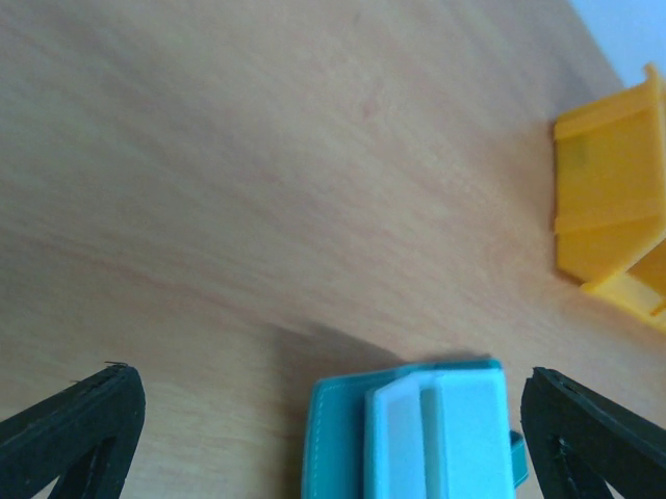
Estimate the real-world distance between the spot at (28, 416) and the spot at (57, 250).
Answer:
7.3 cm
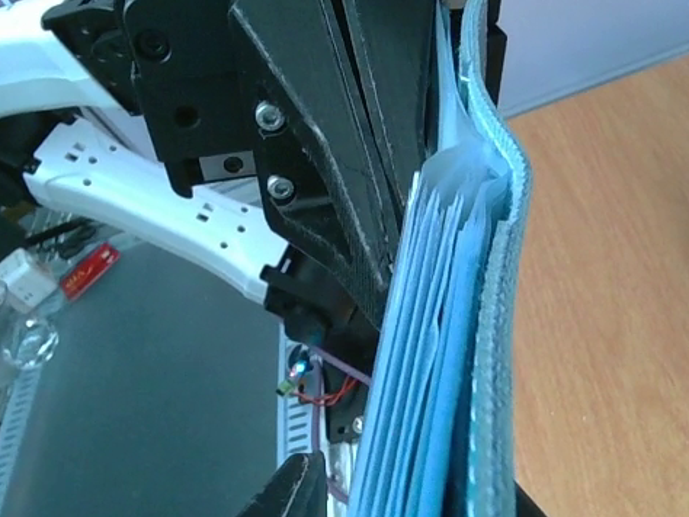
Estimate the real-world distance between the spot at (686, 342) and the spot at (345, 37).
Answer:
41.5 cm
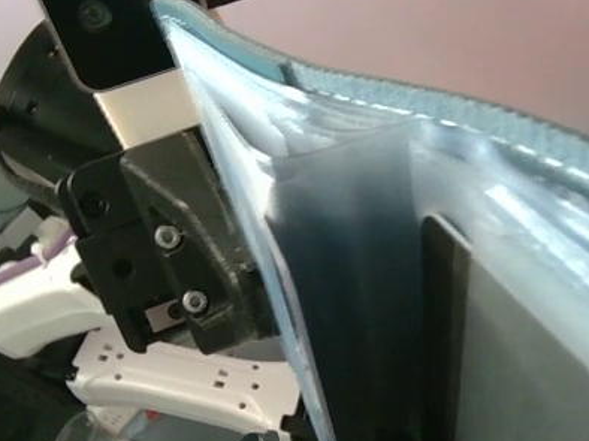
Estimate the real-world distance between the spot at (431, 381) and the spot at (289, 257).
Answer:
3.3 cm
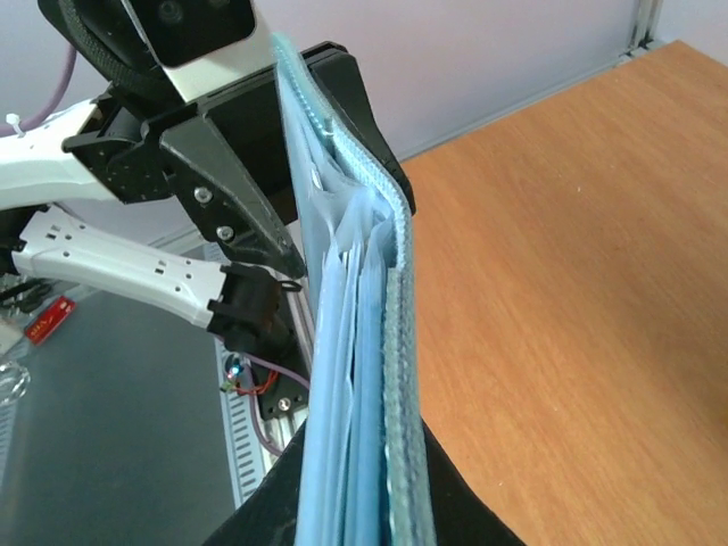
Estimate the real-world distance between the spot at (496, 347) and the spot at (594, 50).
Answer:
59.9 cm
